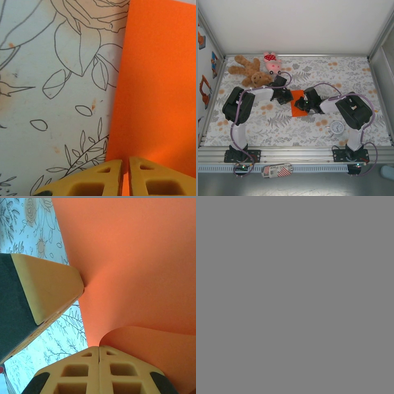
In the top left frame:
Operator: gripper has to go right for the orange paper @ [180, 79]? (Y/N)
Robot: Y.
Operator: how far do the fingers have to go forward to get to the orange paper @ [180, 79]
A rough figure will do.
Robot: 0.02 m.
